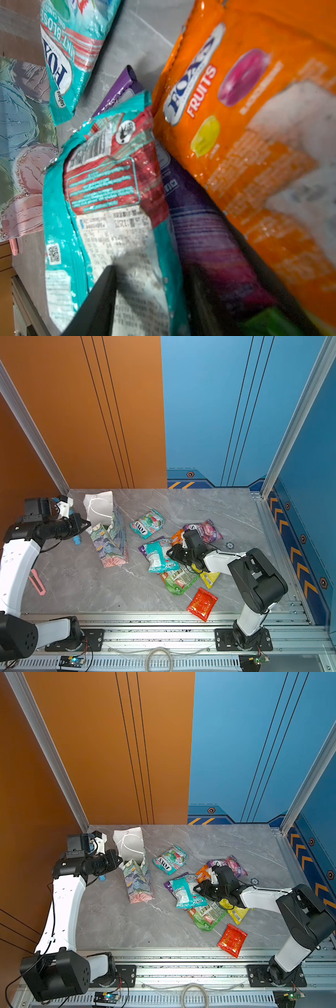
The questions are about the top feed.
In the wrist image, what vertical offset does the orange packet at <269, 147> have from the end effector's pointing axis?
66 millimetres up in the wrist view.
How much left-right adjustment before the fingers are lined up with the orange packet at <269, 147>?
It's 37 millimetres to the right.
